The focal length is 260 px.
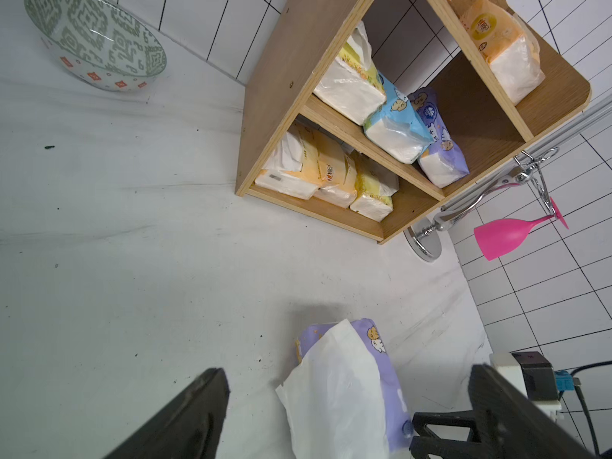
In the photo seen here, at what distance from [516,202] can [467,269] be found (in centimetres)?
25.1

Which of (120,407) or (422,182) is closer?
(120,407)

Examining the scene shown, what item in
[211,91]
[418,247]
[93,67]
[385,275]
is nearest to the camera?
[93,67]

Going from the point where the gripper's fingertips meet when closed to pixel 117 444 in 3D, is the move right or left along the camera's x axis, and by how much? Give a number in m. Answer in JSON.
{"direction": "left", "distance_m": 0.158}

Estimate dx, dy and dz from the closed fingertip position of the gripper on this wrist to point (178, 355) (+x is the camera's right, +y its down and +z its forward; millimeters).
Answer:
(-135, 64, 175)

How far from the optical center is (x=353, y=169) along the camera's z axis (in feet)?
1.567

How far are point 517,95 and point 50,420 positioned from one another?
594 millimetres

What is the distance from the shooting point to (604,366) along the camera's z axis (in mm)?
492

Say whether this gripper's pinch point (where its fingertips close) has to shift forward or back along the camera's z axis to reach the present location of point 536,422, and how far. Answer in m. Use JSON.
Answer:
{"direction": "back", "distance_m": 0.037}

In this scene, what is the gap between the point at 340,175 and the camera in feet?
1.483

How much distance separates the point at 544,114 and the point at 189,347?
529mm

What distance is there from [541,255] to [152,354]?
35.07 inches

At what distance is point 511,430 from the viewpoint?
0.062 metres

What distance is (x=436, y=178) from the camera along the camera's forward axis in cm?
40.4

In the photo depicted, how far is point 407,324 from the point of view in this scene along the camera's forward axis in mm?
480

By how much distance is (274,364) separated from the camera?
31.3 cm

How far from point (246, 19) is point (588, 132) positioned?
0.897 m

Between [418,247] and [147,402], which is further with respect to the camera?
[418,247]

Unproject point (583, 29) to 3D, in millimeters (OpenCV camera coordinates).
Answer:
(583, -397, 465)

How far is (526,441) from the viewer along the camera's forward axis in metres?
0.057

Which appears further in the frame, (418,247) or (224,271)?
(418,247)

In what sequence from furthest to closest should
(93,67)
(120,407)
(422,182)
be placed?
(422,182) > (93,67) > (120,407)

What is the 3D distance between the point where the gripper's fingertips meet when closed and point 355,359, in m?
0.179

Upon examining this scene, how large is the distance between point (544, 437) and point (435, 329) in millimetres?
549

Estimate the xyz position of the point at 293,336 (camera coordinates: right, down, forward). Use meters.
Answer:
(-0.014, 0.131, 0.342)

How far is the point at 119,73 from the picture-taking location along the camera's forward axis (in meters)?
0.322

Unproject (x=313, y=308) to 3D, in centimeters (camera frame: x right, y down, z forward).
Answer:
(1.5, 10.9, 38.0)
